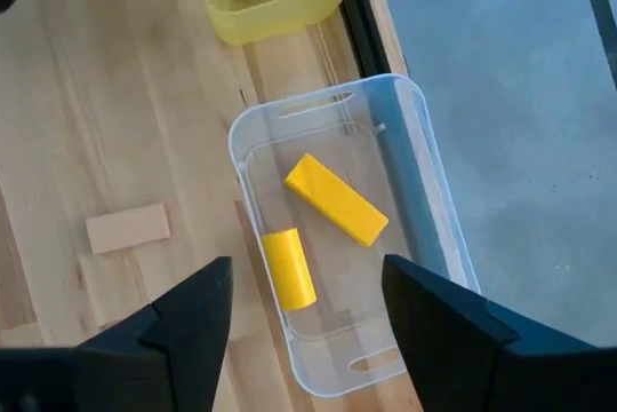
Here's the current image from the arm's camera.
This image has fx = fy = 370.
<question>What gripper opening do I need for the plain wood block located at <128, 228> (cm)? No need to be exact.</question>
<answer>About 3 cm.</answer>
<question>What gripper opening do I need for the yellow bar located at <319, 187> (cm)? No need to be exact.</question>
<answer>About 3 cm.</answer>
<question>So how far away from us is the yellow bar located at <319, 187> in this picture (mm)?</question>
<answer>I'd say 307 mm.</answer>
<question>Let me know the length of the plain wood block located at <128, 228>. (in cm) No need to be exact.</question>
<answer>Best guess, 6 cm.</answer>
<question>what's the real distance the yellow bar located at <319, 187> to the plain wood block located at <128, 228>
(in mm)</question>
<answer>I get 158 mm.</answer>
